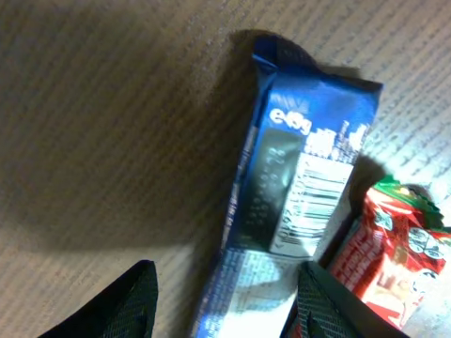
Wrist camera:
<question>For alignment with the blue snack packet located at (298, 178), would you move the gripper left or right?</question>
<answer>right</answer>
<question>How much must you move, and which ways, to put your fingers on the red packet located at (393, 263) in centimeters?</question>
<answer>5 cm to the right, 1 cm up and 0 cm back</answer>
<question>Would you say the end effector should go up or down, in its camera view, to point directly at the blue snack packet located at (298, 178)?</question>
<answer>up</answer>
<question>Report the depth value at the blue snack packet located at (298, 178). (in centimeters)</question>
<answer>8 cm</answer>
